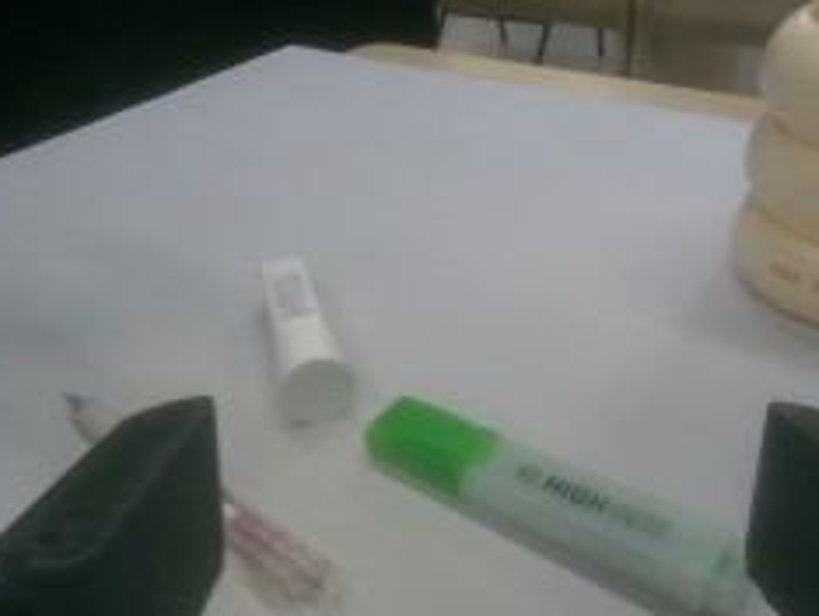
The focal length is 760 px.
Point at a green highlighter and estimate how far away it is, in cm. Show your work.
Position in the image: (558, 502)
Opposite edges: (379, 415), (742, 588)
Size in the image = √((742 - 379)² + (588 - 415)²) = 402 px
Actual size ≈ 11.8 cm
Distance = focal length · actual size / size in the image = 760 · 11.8 / 402 = 22.3 cm
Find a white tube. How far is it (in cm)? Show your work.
Position in the image: (302, 341)
Opposite edges: (271, 344), (333, 336)
Size in the image = √((333 - 271)² + (344 - 336)²) = 63 px
Actual size ≈ 2.3 cm
Distance = focal length · actual size / size in the image = 760 · 2.3 / 63 = 27.7 cm
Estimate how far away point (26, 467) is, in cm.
26.6
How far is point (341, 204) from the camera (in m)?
0.403
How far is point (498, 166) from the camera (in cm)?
42.0
